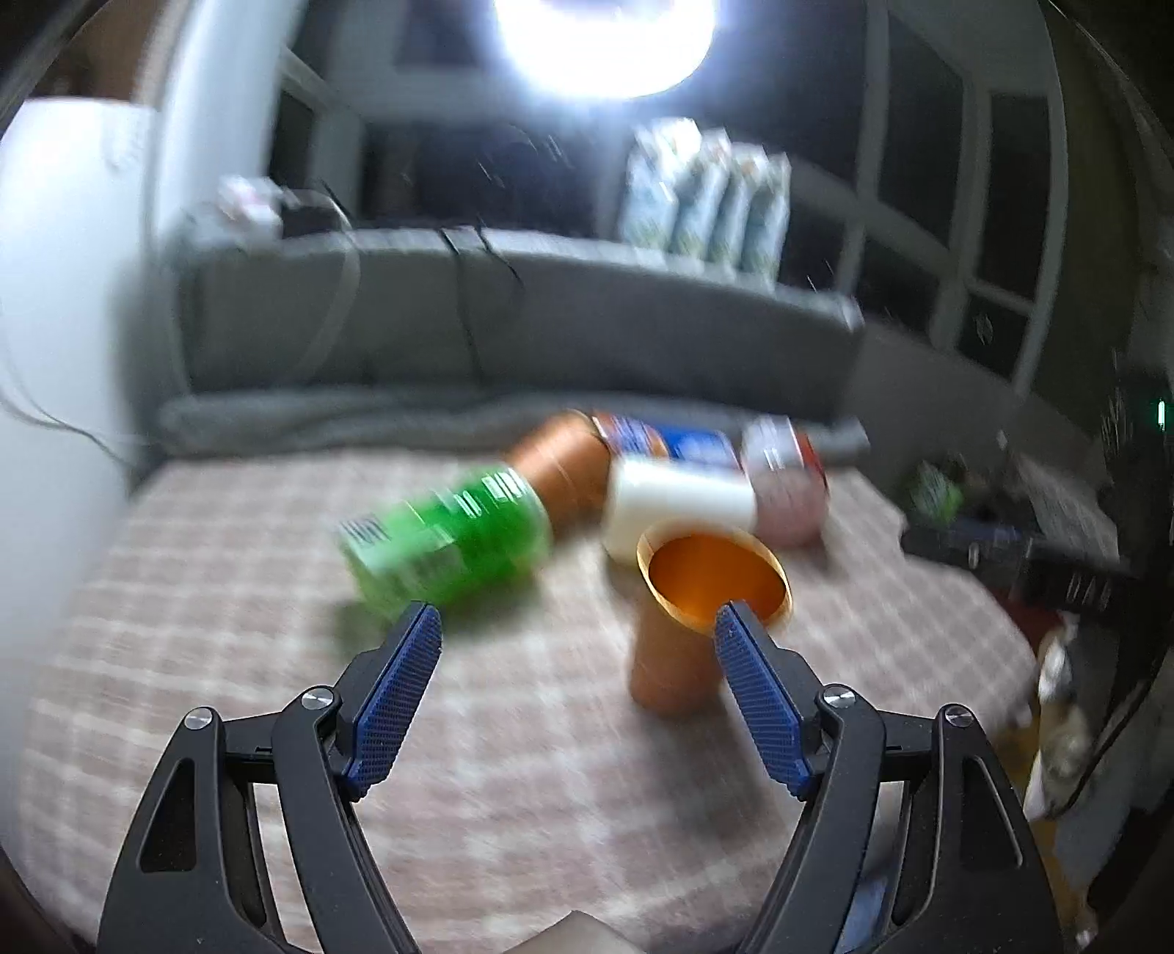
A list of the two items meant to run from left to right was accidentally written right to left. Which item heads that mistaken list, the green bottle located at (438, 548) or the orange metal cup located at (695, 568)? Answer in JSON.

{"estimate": "the orange metal cup"}

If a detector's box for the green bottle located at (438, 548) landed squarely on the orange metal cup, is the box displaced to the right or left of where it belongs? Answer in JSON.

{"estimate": "right"}

